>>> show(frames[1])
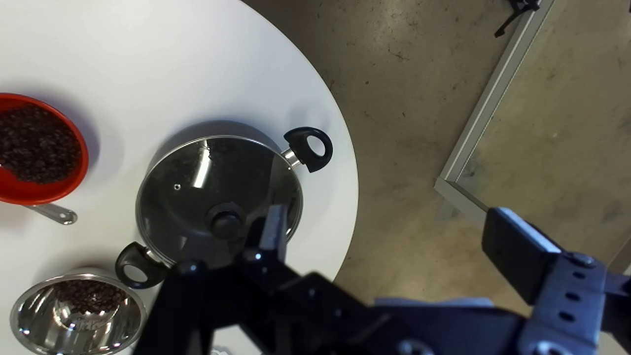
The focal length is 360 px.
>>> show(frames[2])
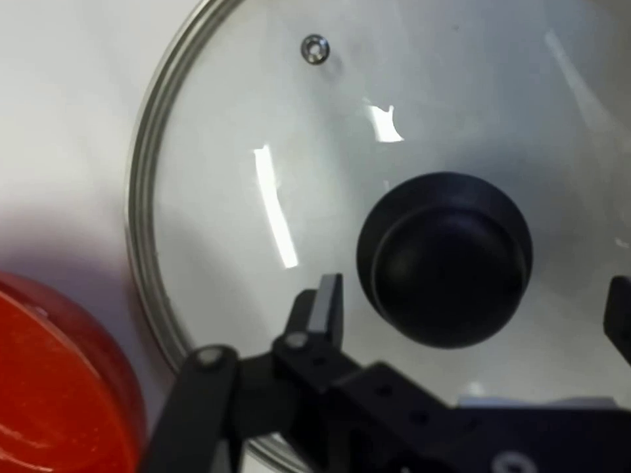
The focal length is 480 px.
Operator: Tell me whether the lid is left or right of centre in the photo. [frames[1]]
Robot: left
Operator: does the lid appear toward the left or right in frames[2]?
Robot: right
